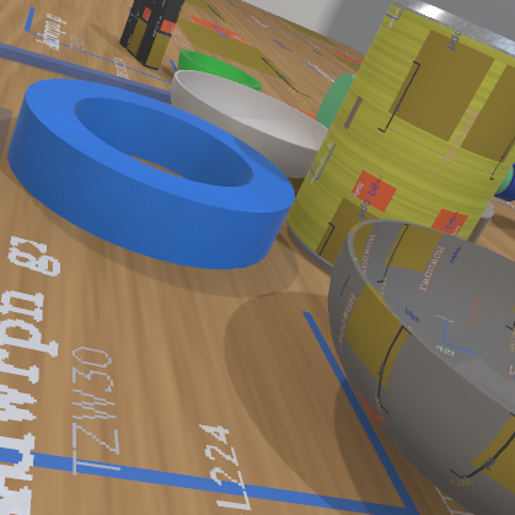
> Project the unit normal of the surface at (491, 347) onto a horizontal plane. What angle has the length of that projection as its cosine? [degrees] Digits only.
48
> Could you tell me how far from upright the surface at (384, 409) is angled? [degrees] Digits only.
33
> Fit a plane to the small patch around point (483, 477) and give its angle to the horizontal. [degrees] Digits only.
70
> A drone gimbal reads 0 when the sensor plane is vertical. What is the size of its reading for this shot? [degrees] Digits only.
22
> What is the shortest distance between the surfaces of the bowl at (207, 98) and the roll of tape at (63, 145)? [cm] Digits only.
0.6
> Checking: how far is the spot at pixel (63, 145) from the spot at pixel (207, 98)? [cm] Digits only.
19.3
